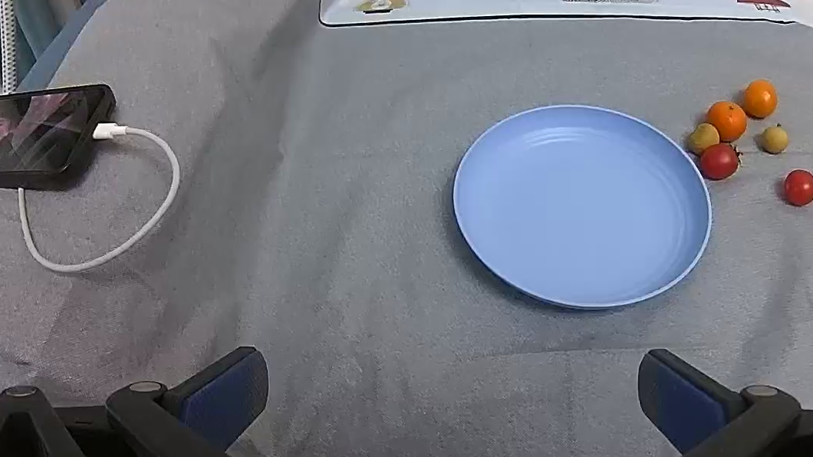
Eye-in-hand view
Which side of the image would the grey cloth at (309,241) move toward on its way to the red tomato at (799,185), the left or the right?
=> right
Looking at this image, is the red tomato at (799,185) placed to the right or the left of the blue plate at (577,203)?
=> right
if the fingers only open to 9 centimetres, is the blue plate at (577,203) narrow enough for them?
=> no
